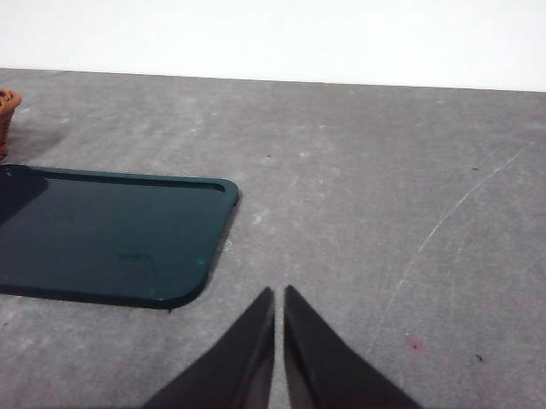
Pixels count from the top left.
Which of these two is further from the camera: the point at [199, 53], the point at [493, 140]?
the point at [199, 53]
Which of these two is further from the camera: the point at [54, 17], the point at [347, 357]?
the point at [54, 17]
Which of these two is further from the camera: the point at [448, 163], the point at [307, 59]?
the point at [307, 59]
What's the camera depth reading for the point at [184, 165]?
17.5 in
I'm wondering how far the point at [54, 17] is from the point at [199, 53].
10.2 in
